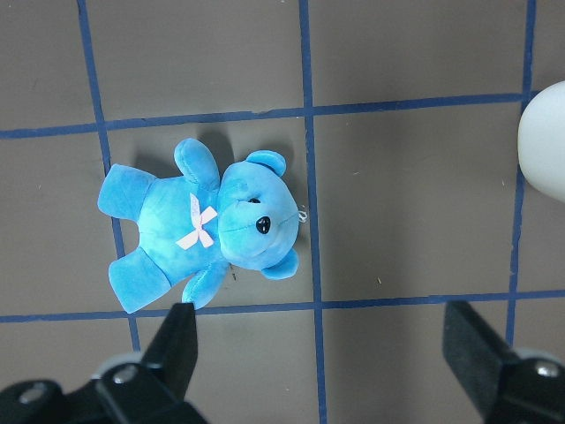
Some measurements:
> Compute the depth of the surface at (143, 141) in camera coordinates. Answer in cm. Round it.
47
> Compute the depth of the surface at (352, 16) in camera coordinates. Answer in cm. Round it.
44
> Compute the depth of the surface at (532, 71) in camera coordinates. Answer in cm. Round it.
45
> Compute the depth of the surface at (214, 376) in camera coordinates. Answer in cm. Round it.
52
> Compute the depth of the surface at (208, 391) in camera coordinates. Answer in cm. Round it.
53
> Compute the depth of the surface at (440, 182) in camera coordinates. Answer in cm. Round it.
47
